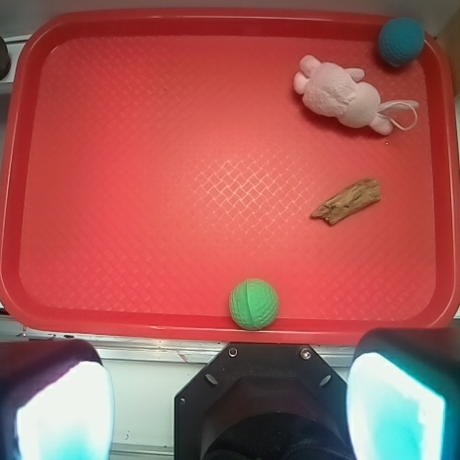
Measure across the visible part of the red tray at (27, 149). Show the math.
Actual size ≈ 41.3 cm
Edges: (2, 167), (458, 183)
Apparent size = √((458 − 2)² + (183 − 167)²) = 456 px
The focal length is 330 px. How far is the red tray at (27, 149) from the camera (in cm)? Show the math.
Depth = focal length × actual size / apparent size = 330 × 41.3 / 456 = 29.9 cm
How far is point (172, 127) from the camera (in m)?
0.301
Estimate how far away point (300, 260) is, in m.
0.287
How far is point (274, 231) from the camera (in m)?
0.290
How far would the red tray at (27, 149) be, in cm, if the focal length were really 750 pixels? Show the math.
Depth = focal length × actual size / apparent size = 750 × 41.3 / 456 = 67.9 cm
